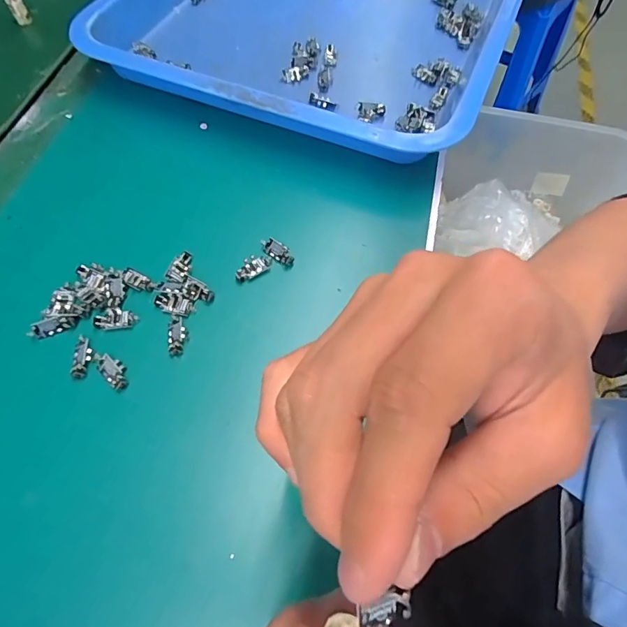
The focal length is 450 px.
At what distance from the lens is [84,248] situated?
12.67 inches

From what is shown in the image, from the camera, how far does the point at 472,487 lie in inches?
4.39

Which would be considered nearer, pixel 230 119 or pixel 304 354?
pixel 304 354

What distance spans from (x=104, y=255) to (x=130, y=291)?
0.171 feet

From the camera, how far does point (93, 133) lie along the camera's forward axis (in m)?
0.37

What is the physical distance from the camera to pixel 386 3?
0.46m

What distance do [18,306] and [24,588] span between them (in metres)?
0.17

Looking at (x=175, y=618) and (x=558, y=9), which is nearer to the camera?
(x=175, y=618)

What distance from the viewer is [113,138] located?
36.7 centimetres

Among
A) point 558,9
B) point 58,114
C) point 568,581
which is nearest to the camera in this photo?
point 568,581

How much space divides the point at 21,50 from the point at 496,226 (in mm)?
716

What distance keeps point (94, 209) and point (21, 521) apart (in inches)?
8.57

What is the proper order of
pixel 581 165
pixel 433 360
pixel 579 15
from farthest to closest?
1. pixel 579 15
2. pixel 581 165
3. pixel 433 360

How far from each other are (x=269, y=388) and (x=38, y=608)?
174mm

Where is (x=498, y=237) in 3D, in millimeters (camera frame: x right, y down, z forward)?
(337, -139, 815)

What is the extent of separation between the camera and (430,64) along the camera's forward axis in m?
0.41

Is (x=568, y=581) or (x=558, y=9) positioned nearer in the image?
(x=568, y=581)

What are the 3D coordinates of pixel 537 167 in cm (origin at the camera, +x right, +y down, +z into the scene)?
(49.4, -32.2, 98.6)

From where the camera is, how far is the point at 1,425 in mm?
252

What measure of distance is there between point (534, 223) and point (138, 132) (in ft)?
2.54

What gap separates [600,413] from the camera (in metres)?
0.37

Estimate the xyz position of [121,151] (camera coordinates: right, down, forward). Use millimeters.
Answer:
(-156, -131, 364)

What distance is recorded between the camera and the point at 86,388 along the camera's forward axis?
263 millimetres
